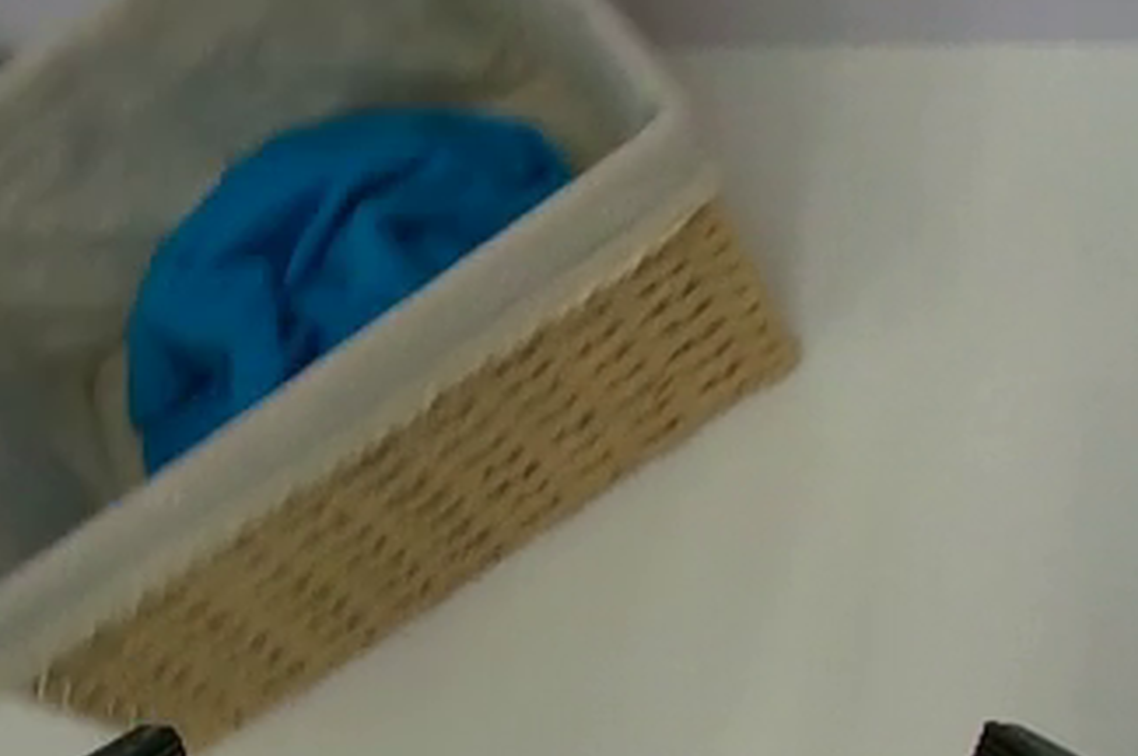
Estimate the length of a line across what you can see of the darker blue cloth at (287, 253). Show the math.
Physical size ≈ 21.2 cm
Edges: (131, 362), (484, 116)
Size in the image = √((484 - 131)² + (362 - 116)²) = 430 px
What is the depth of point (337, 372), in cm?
48.1
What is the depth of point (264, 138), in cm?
67.6
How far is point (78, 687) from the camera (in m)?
0.568
